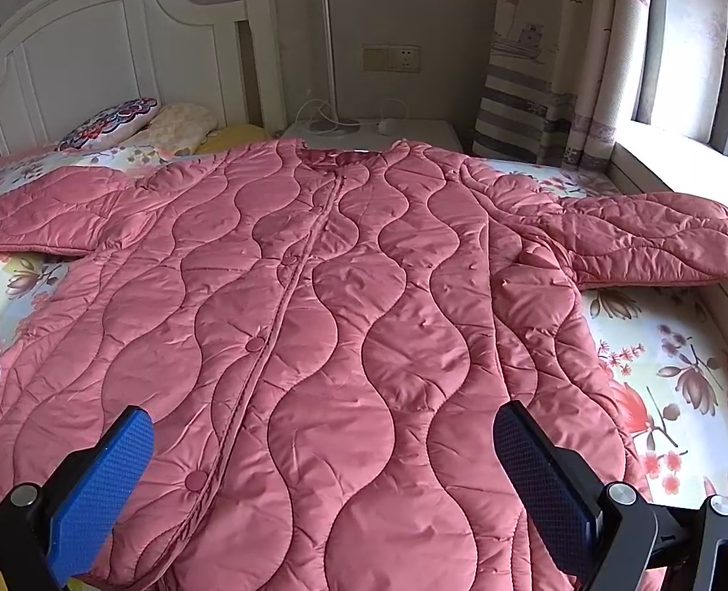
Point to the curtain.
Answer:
(553, 12)

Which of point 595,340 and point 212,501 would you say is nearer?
point 212,501

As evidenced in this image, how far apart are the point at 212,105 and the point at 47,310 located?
1139 millimetres

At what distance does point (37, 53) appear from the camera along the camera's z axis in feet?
3.133

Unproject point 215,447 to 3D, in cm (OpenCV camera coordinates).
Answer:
(-7.8, 8.1, 19.5)

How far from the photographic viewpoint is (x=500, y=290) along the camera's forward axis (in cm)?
31.2

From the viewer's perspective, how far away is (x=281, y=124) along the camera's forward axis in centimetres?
122.7

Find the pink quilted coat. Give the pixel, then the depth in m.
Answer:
[322, 335], 0.265 m

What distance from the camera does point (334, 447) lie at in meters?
0.204

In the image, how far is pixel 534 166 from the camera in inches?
24.64

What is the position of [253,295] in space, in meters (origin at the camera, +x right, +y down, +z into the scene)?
(-0.081, 0.000, 0.292)

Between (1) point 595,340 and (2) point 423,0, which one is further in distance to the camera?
(2) point 423,0

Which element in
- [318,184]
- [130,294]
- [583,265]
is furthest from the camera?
[318,184]

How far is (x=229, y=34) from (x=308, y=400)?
1244mm

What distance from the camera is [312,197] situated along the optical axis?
0.419 meters

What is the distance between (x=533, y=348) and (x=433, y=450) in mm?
117

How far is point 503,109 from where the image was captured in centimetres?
92.1

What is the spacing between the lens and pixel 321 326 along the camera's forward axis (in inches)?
10.71

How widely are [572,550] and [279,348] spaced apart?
212 mm
